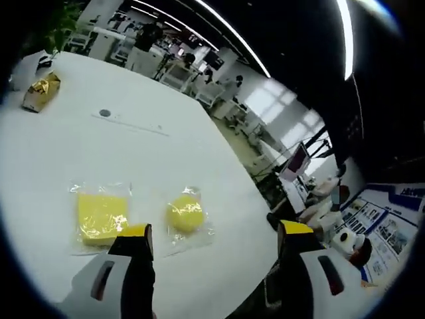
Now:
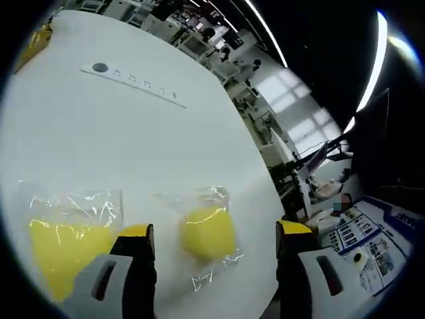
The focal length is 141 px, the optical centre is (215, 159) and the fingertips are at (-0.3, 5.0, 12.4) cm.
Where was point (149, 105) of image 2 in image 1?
[145, 138]
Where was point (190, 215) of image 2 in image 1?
[173, 203]
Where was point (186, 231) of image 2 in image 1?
[171, 214]
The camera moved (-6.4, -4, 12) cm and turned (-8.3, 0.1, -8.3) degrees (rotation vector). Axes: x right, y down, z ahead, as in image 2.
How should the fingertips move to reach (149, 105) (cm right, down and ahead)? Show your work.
Match in image 1: (145, 138)
Lens distortion: too large to triangulate
Estimated depth ~ 24.7 cm
Right of the camera ~ -13.4 cm
Down from the camera ~ -11.0 cm
From the fingertips = (right, down, depth) - fingertips = (-13.4, -11.0, 24.7) - (-0.3, 5.0, 12.4) = (-13.1, -16.0, 12.3) cm
Between the fingers? no
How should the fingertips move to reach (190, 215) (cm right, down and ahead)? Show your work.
Match in image 1: (173, 203)
Lens distortion: small
Corrected for the turn = (173, 203) rotated by (8.3, -0.1, 8.3) degrees = (170, 175)
Shift in y = 175 - 215 = -40 px
Pixels from centre = 175 - 159 = 16 px
Depth = (focal length * move down - pixels from centre * move ahead) / shift = (141 * (-4) - 16 * 12) / (-40) = (-564 - 192) / (-40) = -756 / (-40) = 18.9 cm
Right of the camera ~ -3.6 cm
Down from the camera ~ 8.0 cm
From the fingertips = (right, down, depth) - fingertips = (-3.6, 8.0, 18.9) - (-0.3, 5.0, 12.4) = (-3.3, 3.0, 6.5) cm
Between the fingers? no
